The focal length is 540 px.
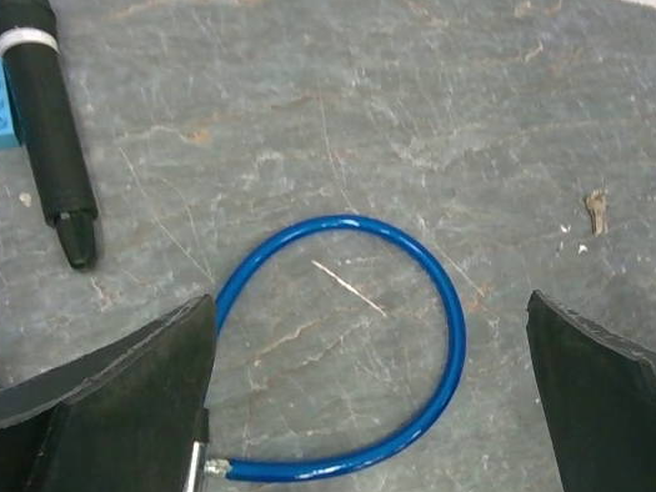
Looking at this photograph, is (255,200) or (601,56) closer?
(255,200)

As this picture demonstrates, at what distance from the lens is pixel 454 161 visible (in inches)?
19.05

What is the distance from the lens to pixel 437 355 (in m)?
0.407

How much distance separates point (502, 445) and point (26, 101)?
0.411m

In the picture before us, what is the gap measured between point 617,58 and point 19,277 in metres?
0.636

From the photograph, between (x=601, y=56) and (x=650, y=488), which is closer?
(x=650, y=488)

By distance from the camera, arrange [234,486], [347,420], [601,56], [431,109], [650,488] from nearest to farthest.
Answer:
[650,488] → [234,486] → [347,420] → [431,109] → [601,56]

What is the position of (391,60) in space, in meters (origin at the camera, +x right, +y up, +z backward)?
(0.062, 0.178, -0.513)

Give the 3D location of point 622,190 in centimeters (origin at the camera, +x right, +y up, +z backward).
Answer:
(29.9, 5.6, -52.1)

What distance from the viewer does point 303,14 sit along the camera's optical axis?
509 mm

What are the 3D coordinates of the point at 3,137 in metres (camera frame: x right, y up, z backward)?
(-0.216, 0.072, -0.381)

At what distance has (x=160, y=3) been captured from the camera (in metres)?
0.475

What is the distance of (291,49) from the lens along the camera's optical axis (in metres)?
0.489

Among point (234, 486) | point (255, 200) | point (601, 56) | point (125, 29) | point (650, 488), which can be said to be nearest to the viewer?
point (650, 488)

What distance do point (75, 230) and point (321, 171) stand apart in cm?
18.5

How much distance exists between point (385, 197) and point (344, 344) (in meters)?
0.130

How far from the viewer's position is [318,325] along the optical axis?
0.396 m

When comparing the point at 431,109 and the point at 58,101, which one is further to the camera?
the point at 431,109

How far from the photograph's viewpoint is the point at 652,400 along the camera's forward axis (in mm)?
78

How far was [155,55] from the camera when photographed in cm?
45.3

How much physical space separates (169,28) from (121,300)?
239 mm

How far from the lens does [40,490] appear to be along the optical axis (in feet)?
0.246

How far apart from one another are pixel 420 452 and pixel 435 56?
37.0cm
